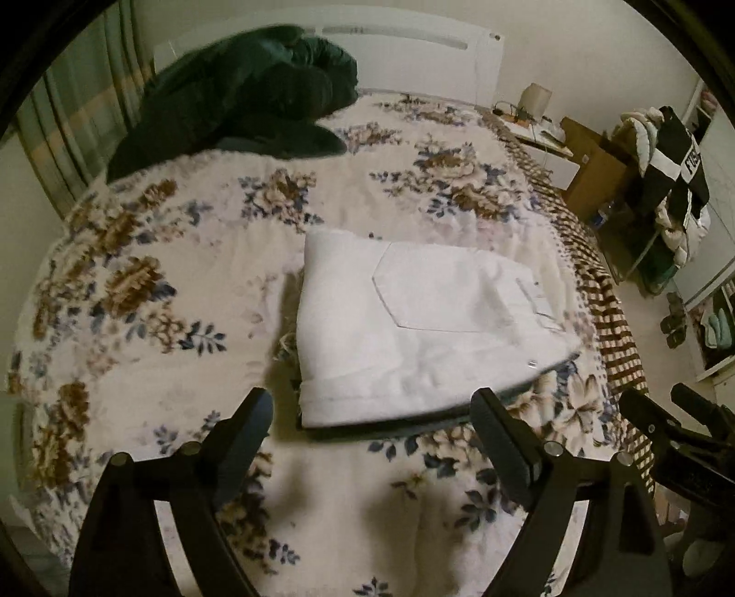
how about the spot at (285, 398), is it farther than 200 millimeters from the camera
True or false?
true
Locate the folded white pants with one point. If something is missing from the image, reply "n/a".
(414, 331)
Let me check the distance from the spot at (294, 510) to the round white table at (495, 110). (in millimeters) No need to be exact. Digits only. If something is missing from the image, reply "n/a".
n/a
